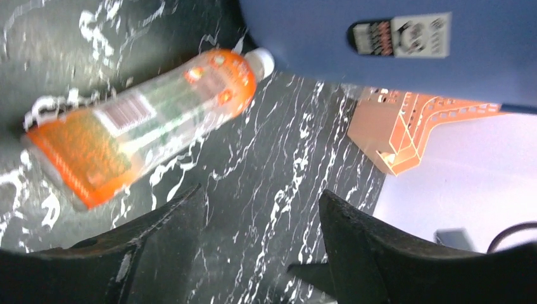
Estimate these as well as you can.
[request] To touch the bottle @ (x=97, y=148), would the camera have to travel farther than the white cap @ (x=261, y=53) is from it?
[reply] No.
[request] To put the bottle @ (x=97, y=148) dead centre, is aiming the camera a bit more to the right the correct fix?
[reply] No.
[request] If a point cloud filter discards everything nearer than a cutoff distance, which of the bottle @ (x=97, y=148) or the white cap @ (x=261, y=53) could survive while the other is cut?
[reply] The white cap.
[request] Mirror the photo across its vertical centre line. From the bottle @ (x=97, y=148), which way is the white cap @ (x=261, y=53) now, left or right?
[reply] Left.
